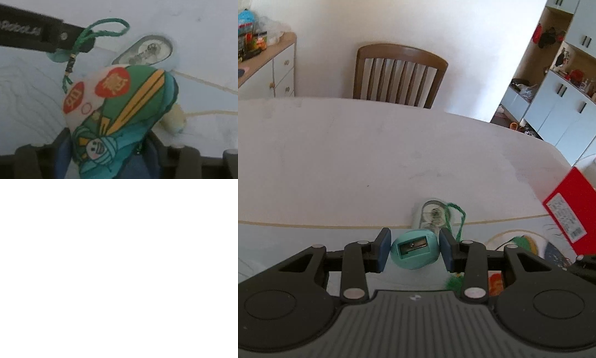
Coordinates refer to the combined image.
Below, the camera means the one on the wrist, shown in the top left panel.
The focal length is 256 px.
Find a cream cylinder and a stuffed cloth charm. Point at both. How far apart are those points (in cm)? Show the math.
Cream cylinder: at (174, 119), depth: about 20.9 cm
Stuffed cloth charm: at (118, 109), depth: about 12.6 cm
Difference across the image: about 5.5 cm
Depth difference = 20.9 - 12.6 = 8.3 cm
Distance = sqrt(difference across the image^2 + depth difference^2) = sqrt(5.5^2 + 8.3^2) = 10.0 cm
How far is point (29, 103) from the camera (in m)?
0.26
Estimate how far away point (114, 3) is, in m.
0.34
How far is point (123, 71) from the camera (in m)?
0.14
